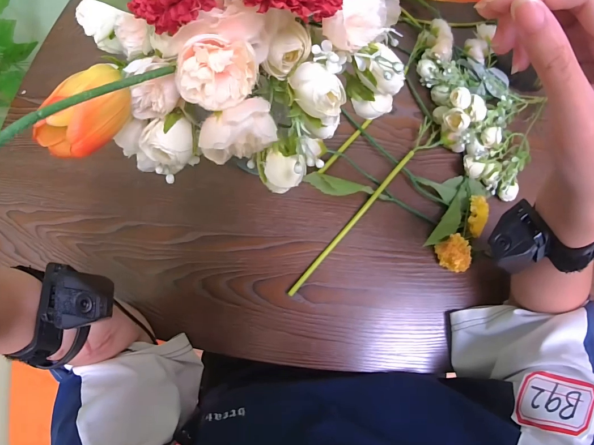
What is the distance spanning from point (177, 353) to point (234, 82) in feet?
0.880

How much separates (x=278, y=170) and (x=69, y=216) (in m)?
0.353

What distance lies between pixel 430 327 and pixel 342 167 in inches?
7.91

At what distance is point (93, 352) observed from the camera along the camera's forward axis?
0.224m

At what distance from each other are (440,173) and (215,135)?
0.315m

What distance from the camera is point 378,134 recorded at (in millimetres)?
394

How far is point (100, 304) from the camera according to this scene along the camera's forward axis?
0.159 m

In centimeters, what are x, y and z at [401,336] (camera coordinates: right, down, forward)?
(11.1, 12.1, 33.9)

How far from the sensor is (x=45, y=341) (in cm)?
16.1

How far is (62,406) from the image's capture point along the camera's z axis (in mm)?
212

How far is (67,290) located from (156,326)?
0.216 metres

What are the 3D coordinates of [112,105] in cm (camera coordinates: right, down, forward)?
(-7.6, -4.7, 12.3)

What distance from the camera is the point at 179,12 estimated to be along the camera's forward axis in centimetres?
10.3

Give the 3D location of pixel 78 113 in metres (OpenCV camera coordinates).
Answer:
(-0.084, -0.041, 0.110)

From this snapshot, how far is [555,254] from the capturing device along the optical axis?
196 millimetres

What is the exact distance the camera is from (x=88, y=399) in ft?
0.705

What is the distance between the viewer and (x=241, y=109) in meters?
0.133
